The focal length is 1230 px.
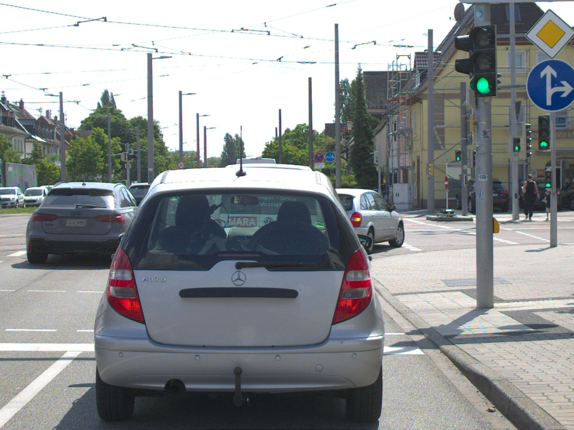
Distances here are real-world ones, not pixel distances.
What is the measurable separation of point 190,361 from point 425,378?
3.11 meters

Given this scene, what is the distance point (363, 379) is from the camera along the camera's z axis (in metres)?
6.85

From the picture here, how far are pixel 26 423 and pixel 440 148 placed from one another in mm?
54628

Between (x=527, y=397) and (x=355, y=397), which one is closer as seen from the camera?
(x=355, y=397)

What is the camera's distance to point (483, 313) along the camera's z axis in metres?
13.8

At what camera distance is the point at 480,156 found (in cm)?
5865

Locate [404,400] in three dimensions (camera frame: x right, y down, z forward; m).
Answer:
(0.81, 1.28, 8.54)

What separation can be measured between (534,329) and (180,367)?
6.00m

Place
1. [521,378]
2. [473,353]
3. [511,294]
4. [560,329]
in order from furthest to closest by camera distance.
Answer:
[511,294] → [560,329] → [473,353] → [521,378]

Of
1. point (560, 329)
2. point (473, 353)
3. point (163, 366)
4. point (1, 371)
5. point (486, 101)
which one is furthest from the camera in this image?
point (486, 101)

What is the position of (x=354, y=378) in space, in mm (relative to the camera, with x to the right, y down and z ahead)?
(376, 907, 6841)

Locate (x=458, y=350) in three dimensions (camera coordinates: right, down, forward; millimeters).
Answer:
(1493, 1174, 10723)

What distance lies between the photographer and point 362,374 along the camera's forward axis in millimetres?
6831

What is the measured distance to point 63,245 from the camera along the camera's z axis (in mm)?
20848

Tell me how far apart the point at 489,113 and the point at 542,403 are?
5985 centimetres

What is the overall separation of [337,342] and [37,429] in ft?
6.25

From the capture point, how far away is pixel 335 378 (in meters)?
6.80

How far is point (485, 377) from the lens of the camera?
29.6 feet

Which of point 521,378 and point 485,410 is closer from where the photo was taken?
point 485,410

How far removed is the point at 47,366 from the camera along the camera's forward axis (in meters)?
9.80

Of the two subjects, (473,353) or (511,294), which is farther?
(511,294)

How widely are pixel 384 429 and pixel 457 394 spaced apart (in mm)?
1807

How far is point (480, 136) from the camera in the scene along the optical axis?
2302 inches
